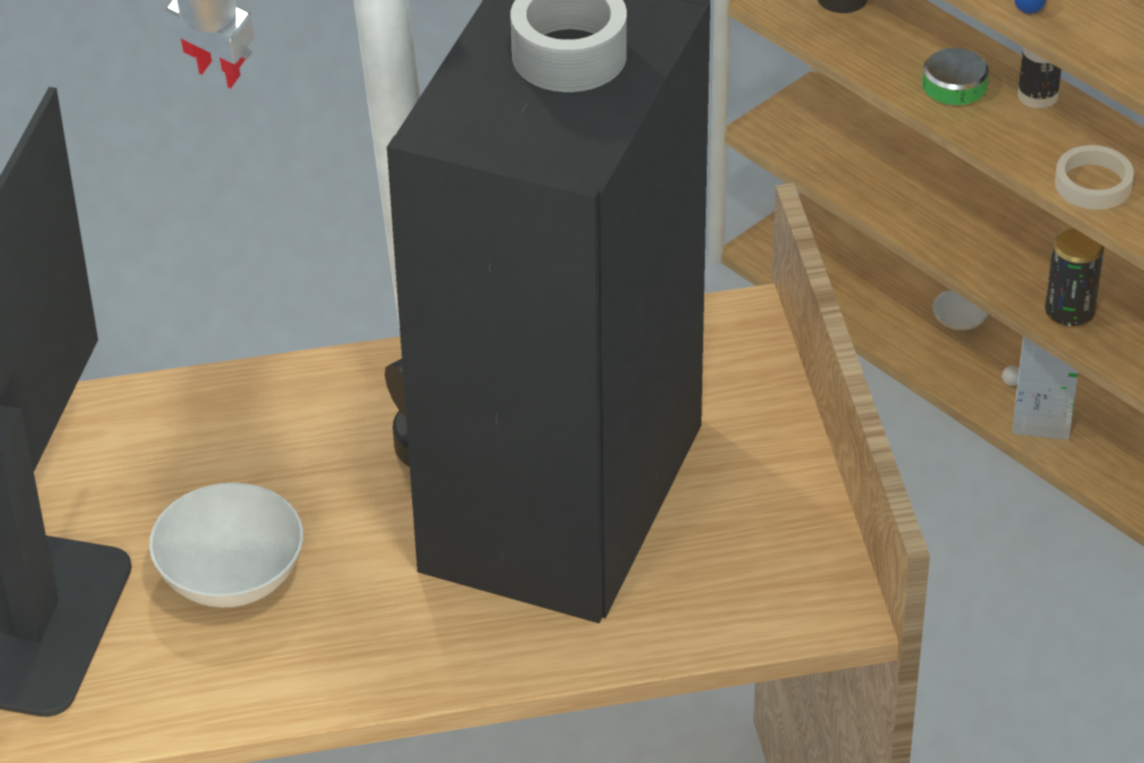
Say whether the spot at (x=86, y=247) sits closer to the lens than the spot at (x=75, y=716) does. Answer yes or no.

no

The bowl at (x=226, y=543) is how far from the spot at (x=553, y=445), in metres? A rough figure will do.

0.4 m

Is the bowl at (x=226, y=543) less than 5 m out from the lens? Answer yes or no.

yes

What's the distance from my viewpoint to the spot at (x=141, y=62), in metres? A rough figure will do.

5.0 m

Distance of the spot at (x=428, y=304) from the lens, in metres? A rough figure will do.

2.9 m

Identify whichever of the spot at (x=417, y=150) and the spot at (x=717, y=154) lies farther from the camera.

the spot at (x=717, y=154)

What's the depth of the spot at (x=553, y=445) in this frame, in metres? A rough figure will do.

3.0 m

